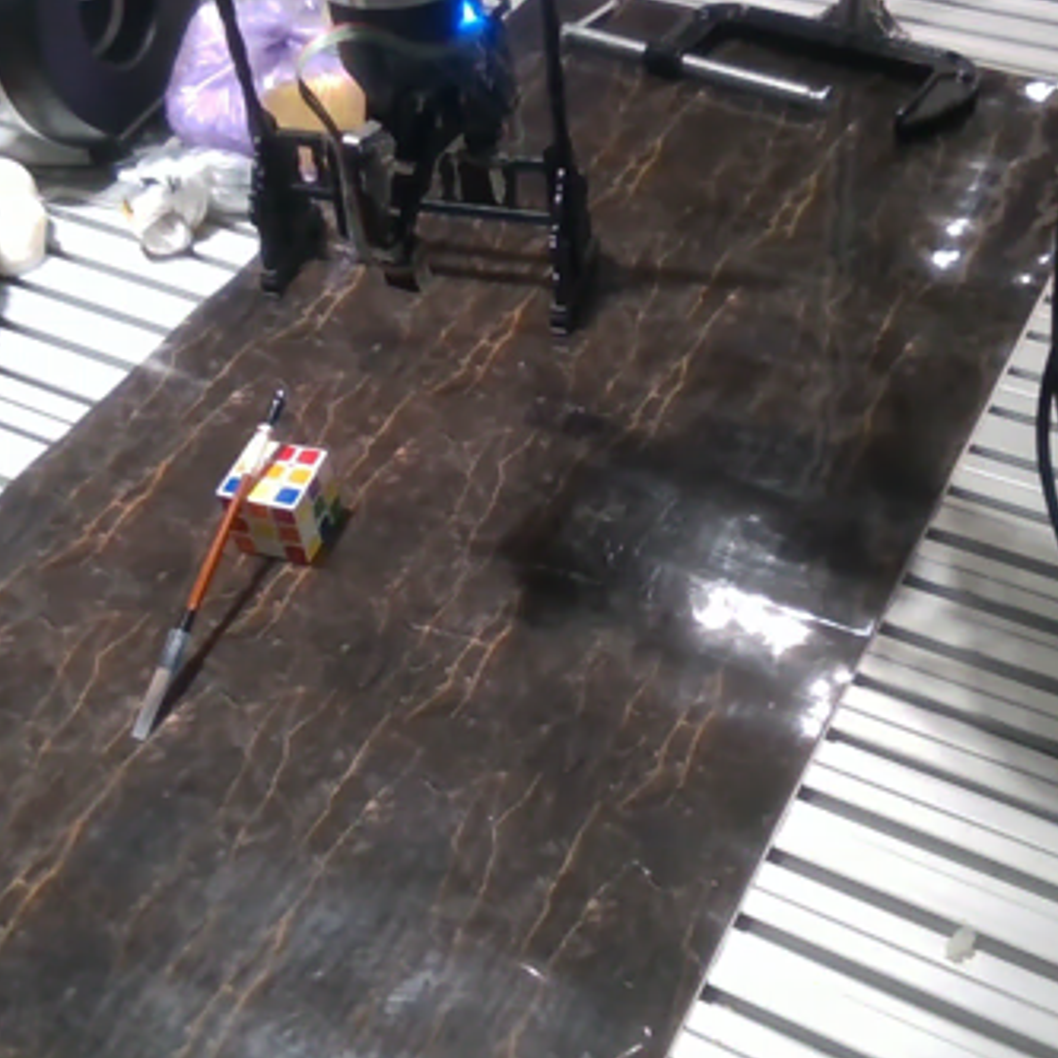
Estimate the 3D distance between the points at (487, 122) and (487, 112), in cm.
0.5
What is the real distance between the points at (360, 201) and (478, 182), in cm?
12.9
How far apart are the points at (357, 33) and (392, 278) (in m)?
0.135
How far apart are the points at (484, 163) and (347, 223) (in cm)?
11.5
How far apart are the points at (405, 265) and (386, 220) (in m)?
0.042
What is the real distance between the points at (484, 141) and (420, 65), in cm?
11.6
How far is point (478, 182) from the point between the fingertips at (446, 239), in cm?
4.4
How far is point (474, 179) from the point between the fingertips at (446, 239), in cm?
4.4
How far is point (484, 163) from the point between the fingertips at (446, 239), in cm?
5.0
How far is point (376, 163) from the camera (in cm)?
72.6
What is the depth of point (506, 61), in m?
0.806
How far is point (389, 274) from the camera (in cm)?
79.3
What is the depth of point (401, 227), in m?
0.764
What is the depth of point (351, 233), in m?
0.754
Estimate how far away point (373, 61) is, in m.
0.713
